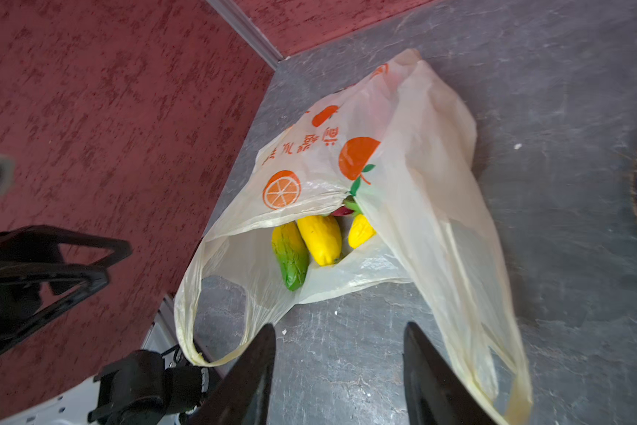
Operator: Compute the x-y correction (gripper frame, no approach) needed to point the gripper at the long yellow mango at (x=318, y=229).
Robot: Left: 26 millimetres, down: 106 millimetres
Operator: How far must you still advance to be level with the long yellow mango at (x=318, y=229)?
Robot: Around 237 millimetres
